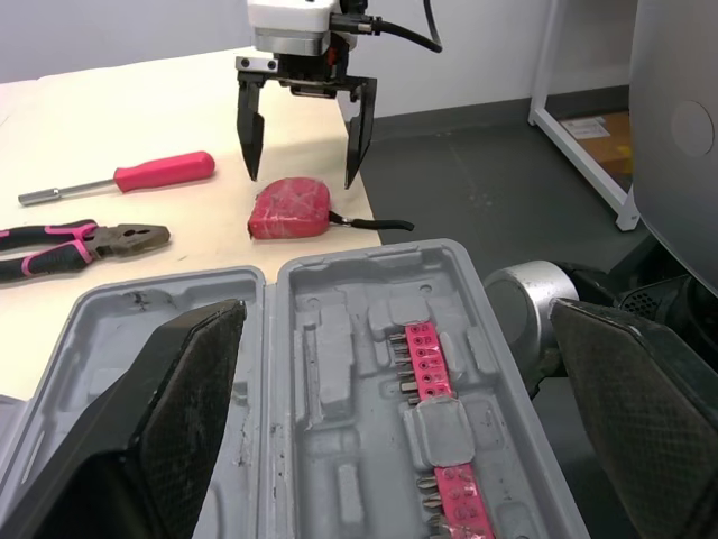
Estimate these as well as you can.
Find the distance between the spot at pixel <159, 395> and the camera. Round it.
6 centimetres

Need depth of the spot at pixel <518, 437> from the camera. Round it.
20 centimetres

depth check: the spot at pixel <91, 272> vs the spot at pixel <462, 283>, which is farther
The spot at pixel <91, 272>

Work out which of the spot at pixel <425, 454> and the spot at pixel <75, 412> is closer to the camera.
The spot at pixel <425, 454>

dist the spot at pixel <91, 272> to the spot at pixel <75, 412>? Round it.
13 centimetres

